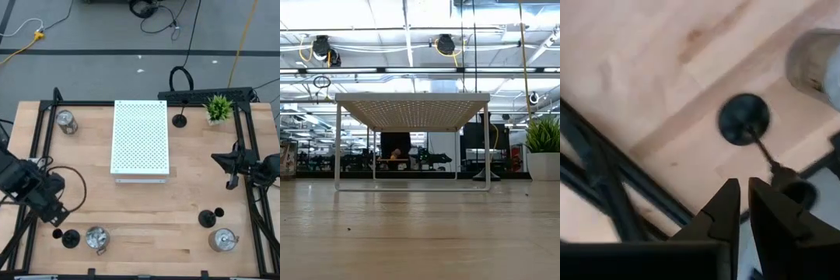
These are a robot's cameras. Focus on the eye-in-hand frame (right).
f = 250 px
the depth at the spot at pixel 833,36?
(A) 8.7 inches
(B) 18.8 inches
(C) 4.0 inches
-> A
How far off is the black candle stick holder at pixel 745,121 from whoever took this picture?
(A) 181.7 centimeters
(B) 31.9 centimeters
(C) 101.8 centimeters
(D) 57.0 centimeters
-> B
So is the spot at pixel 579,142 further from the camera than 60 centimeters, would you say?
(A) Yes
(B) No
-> B
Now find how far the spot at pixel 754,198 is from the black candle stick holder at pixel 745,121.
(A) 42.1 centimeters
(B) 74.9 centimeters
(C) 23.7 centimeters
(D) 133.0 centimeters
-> C
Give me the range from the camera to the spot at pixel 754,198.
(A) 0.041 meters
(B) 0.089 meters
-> B
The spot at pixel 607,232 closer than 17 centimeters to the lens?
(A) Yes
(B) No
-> B
